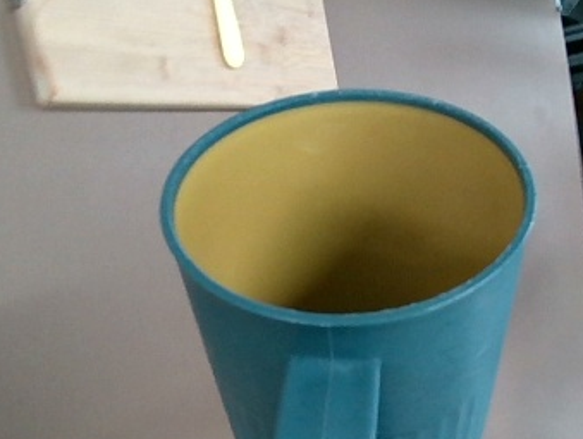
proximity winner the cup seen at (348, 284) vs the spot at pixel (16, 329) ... the cup seen at (348, 284)
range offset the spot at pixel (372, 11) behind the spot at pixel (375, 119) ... 0.646 m
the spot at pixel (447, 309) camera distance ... 0.117 m
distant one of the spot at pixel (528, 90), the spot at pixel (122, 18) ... the spot at pixel (528, 90)
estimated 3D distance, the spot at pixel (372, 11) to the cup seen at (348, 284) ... 0.687 m
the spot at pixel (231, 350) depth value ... 0.133 m
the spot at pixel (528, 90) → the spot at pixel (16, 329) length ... 1.102 m
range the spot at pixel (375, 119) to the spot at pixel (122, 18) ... 0.377 m
